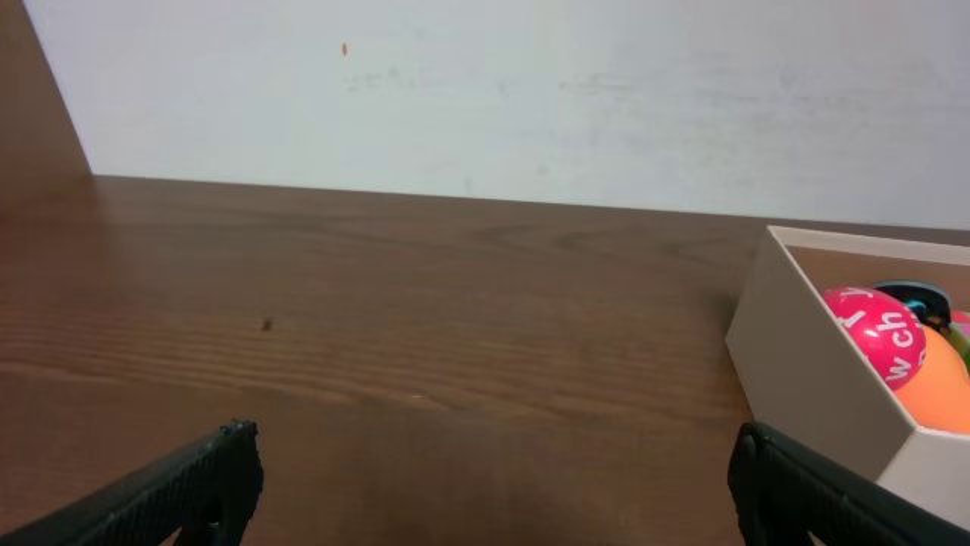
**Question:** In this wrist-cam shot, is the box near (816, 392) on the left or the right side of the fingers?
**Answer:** right

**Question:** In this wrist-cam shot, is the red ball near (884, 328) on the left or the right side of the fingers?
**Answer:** right

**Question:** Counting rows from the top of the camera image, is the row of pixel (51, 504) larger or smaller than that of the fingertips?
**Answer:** larger

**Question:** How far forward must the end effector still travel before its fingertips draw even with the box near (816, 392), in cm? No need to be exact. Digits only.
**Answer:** 13

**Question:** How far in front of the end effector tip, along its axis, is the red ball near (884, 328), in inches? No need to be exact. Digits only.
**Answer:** 6

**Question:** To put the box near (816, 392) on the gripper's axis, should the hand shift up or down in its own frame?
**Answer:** down

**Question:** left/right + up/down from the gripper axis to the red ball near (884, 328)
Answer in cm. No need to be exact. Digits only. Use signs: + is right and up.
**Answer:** 21, -7

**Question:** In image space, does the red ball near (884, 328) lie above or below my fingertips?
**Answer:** above

